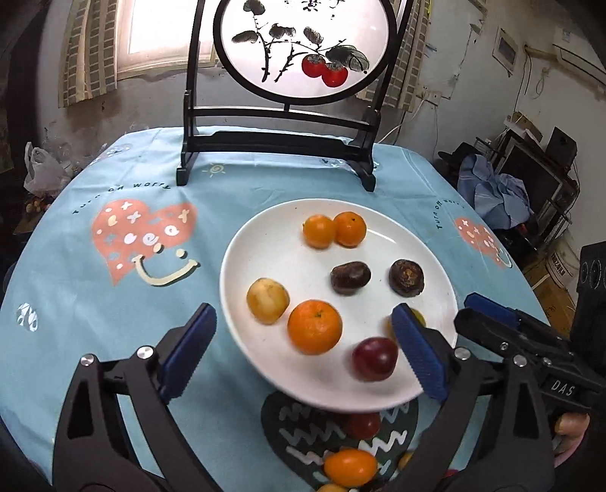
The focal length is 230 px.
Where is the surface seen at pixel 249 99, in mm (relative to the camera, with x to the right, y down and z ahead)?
(-228, -603, 850)

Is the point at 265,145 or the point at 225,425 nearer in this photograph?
the point at 225,425

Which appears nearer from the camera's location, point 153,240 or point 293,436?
point 293,436

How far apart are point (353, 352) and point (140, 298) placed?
209 millimetres

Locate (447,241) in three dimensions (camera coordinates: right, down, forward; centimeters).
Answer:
(24.7, 0.3, 34.5)

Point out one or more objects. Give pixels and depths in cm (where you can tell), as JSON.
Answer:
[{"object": "white plate", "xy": [242, 242], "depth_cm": 23.6}, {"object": "blue-clothed worktop", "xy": [76, 273]}]

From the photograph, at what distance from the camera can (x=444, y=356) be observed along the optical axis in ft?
0.22

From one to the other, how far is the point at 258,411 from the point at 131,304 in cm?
15.7

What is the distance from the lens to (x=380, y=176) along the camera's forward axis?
0.47m

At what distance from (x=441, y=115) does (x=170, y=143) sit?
4.340ft

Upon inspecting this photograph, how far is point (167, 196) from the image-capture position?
11.66 inches

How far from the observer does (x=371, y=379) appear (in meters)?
0.16

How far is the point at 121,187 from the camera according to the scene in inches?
11.41

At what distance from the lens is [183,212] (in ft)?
0.93

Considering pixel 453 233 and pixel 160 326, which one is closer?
pixel 160 326

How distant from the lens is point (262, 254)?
0.25 m

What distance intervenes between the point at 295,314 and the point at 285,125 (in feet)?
3.22

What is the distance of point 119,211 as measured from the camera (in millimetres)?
246
